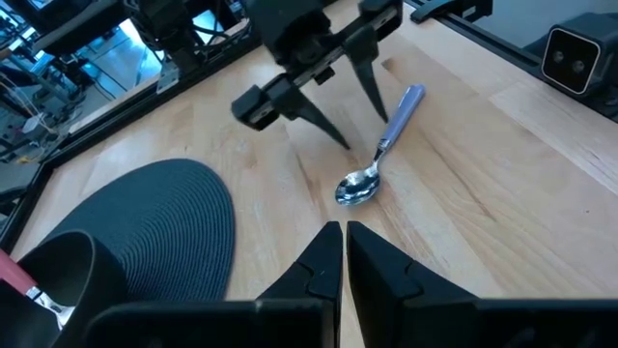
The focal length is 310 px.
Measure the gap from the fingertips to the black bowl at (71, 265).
12.7 inches
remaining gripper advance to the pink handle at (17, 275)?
5.7 inches
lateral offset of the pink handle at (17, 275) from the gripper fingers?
11.3 inches left
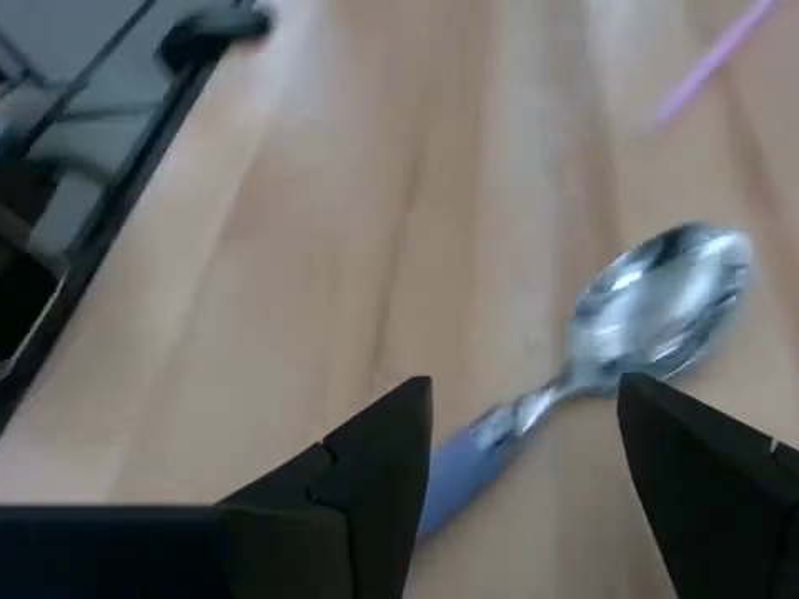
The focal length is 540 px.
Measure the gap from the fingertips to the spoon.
2.0 inches
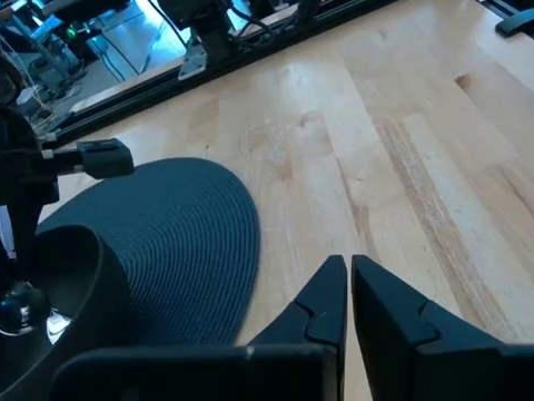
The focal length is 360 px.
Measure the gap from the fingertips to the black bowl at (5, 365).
12.5 inches
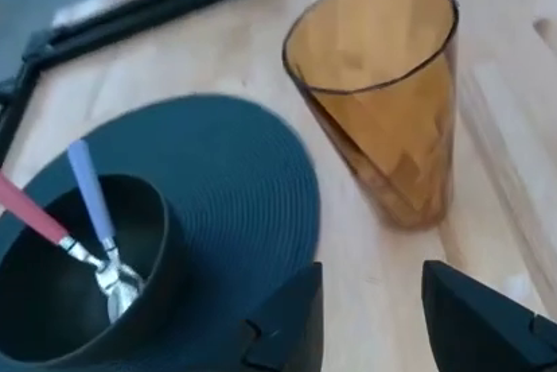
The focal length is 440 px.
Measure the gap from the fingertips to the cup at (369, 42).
7.0 inches
